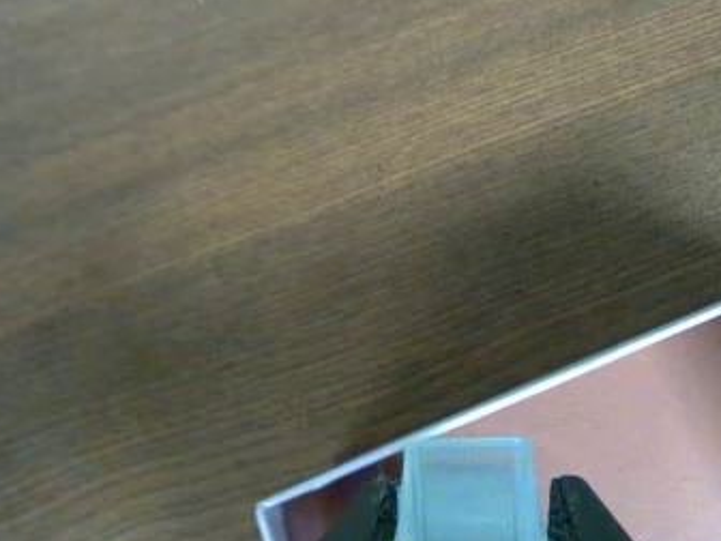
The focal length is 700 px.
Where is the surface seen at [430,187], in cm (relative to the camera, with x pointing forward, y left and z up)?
(26.7, -2.7, 3.2)

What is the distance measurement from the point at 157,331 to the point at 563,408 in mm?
150

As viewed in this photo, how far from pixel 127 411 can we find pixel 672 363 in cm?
19.6

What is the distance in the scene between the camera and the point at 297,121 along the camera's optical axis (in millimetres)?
281

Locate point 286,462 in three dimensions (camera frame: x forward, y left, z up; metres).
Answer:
(0.252, 0.025, -0.067)

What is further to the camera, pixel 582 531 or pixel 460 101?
pixel 460 101

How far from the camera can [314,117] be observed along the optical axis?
28.0 centimetres

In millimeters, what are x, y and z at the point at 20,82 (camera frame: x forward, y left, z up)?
(301, 132, 74)

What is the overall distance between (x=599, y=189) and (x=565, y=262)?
0.032 m

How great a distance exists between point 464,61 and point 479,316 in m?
0.104

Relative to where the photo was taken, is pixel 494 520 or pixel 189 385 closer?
pixel 494 520

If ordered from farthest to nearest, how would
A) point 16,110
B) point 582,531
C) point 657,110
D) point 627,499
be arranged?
point 16,110
point 657,110
point 627,499
point 582,531

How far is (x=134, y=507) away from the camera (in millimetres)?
256

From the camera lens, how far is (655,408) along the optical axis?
238 mm

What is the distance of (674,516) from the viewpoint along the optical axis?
229 millimetres

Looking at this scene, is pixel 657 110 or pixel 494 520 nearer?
pixel 494 520

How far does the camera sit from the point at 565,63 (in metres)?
0.272

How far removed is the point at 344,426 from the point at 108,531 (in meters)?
0.087

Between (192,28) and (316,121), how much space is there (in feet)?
0.217

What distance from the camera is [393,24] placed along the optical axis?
28.5cm

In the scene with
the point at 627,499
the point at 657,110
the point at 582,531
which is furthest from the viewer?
the point at 657,110

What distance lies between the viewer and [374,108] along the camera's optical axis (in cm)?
27.8

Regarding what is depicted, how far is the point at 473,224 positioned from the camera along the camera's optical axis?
26.1 cm
